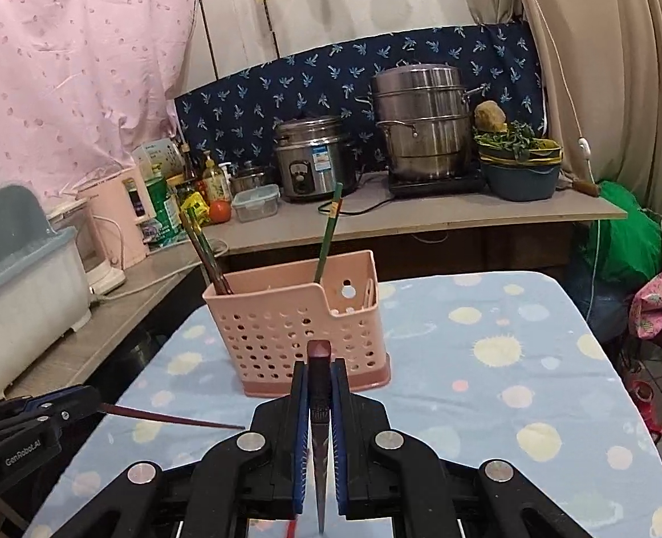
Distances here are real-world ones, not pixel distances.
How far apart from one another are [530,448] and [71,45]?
1412 millimetres

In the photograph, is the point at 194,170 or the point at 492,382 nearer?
the point at 492,382

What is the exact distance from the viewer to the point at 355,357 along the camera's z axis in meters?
0.380

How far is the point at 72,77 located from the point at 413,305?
1142 mm

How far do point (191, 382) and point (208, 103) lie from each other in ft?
3.983

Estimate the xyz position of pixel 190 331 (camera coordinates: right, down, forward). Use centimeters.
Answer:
(-25.5, 11.3, 60.2)

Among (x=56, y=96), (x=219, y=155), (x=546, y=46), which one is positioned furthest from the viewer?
(x=219, y=155)

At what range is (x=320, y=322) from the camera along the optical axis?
1.182 ft

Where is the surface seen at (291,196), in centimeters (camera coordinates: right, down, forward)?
(-12.8, -23.3, 112.3)

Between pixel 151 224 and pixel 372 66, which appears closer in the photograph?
pixel 151 224

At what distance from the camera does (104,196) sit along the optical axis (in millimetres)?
742

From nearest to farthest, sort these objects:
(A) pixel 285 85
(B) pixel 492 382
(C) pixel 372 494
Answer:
(C) pixel 372 494
(B) pixel 492 382
(A) pixel 285 85

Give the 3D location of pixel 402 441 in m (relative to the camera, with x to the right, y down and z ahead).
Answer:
(0.017, 0.039, 0.073)

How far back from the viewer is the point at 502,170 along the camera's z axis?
2.593 feet

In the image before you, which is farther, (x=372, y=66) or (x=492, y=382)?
(x=372, y=66)

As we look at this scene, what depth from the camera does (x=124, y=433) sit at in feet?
1.236

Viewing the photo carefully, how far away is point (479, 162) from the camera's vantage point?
94.9cm

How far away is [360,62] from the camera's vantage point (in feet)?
3.697

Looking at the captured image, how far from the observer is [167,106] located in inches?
49.19

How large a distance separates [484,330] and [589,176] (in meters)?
0.746

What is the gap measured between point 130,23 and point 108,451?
1.350 meters

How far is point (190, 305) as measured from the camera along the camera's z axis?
881mm

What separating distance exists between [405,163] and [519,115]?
1.679ft
